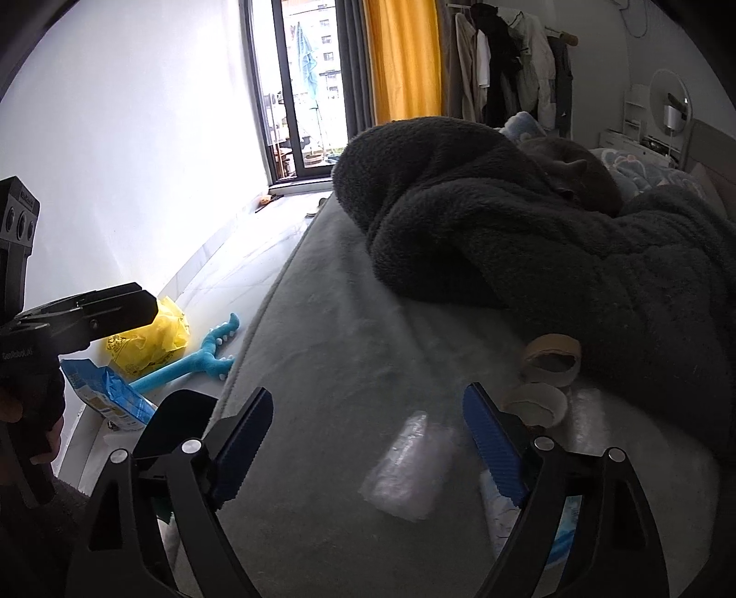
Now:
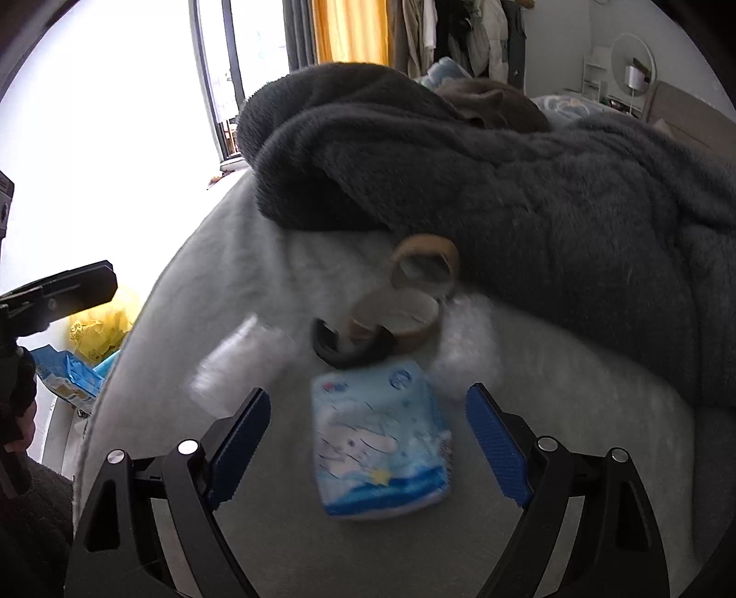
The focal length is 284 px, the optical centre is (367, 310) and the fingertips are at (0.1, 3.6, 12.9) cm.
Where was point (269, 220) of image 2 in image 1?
[385, 286]
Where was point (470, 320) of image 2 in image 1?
[592, 414]
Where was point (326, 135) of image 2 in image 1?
[476, 219]
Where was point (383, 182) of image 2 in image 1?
[529, 280]
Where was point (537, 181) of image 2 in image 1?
[634, 278]
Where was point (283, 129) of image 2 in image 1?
[419, 196]
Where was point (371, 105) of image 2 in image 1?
[498, 182]
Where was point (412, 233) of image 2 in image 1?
[547, 331]
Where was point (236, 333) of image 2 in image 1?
[411, 433]
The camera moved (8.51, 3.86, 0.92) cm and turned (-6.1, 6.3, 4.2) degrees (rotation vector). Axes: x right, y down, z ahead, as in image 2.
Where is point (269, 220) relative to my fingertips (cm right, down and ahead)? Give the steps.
Same point in image 1: (385, 286)
Lens distortion: too large to triangulate
Estimated depth: about 28.4 cm
Right of the camera: about -10.6 cm
Down from the camera: about -9.7 cm
Offset = (right, down, depth) - fingertips = (-10.6, -9.7, 28.4) - (0.1, 3.6, 12.9) = (-10.7, -13.3, 15.5) cm
Would the fingertips close on that exact spot? no
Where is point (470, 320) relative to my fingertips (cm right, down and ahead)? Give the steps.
Same point in image 1: (592, 414)
Lens distortion: too large to triangulate
Estimated depth: about 15.3 cm
Right of the camera: about 5.8 cm
Down from the camera: about 0.6 cm
Offset = (right, down, depth) - fingertips = (5.8, 0.6, 15.3) - (0.1, 3.6, 12.9) = (5.7, -3.0, 2.4) cm
Would the fingertips close on that exact spot? no
